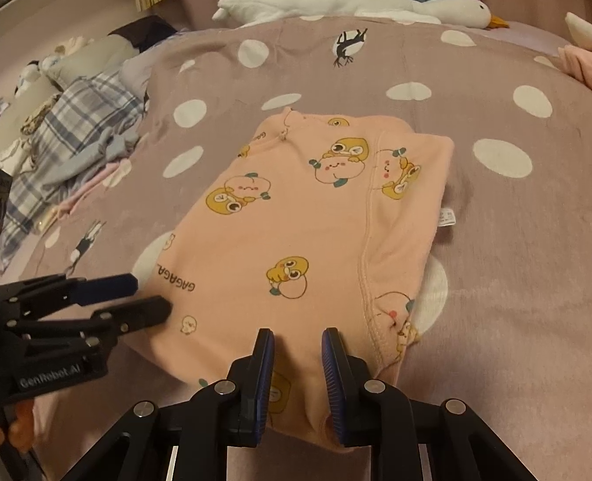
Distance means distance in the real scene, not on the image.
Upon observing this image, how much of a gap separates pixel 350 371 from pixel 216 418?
1.82 inches

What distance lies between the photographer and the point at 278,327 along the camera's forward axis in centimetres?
13.1

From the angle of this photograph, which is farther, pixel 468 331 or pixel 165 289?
pixel 165 289

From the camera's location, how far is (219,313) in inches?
5.82

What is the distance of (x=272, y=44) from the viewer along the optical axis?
1.389 ft

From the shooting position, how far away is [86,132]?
0.576 meters

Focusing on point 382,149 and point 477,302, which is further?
point 382,149

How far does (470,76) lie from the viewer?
27.5cm

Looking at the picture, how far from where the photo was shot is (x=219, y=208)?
0.617 feet

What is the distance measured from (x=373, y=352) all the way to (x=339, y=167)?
131 millimetres

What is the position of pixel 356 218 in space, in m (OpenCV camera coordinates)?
(0.036, -0.013, 0.157)

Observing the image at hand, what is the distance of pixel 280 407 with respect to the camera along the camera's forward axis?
4.24 inches

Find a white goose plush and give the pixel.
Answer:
(341, 1)

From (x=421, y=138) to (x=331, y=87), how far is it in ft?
0.860

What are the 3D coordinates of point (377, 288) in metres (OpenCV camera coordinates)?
(0.039, 0.023, 0.124)

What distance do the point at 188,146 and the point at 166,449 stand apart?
0.405 m

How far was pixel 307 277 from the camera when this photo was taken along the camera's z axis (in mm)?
142
